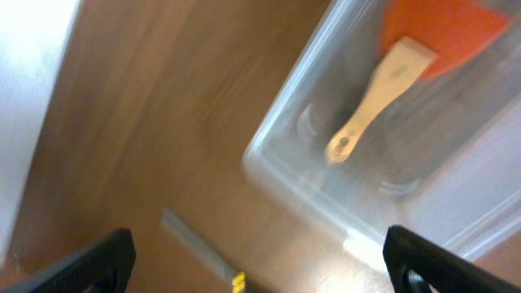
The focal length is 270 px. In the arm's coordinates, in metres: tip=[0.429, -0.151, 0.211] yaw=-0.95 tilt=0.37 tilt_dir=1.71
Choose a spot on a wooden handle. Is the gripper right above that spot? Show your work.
Wooden handle: at (409, 57)
Where the gripper would land: (325, 125)
Offset right in the image ≈ 0.074 m
Offset up in the image ≈ 0.072 m
Image right, in the arm's axes = (cos(yaw), sin(yaw)) = (cos(-0.95), sin(-0.95)) = (0.582, -0.813)
Image up, in the arm's axes = (-sin(yaw), cos(yaw)) = (0.813, 0.582)
Move = offset right × image right + offset up × image up = 0.074 × (0.582, -0.813) + 0.072 × (0.813, 0.582) = (0.102, -0.018) m
Target = tip + move = (0.429, -0.151) + (0.102, -0.018) = (0.531, -0.169) m
Distance to move = √(0.102² + (-0.018)²) = 0.104 m
Lined up (within 0.02 m)? 0.104 ≥ 0.02, so no
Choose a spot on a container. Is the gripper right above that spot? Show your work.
Container: at (427, 177)
Where the gripper would land: (325, 125)
Offset right in the image ≈ 0.111 m
Offset up in the image ≈ -0.049 m
Image right, in the arm's axes = (cos(yaw), sin(yaw)) = (cos(-0.95), sin(-0.95)) = (0.582, -0.813)
Image up, in the arm's axes = (-sin(yaw), cos(yaw)) = (0.813, 0.582)
Move = offset right × image right + offset up × image up = 0.111 × (0.582, -0.813) + (-0.049) × (0.813, 0.582) = (0.025, -0.119) m
Target = tip + move = (0.429, -0.151) + (0.025, -0.119) = (0.454, -0.270) m
Distance to move = √(0.025² + (-0.119)²) = 0.122 m
Lined up (within 0.02 m)? 0.122 ≥ 0.02, so no
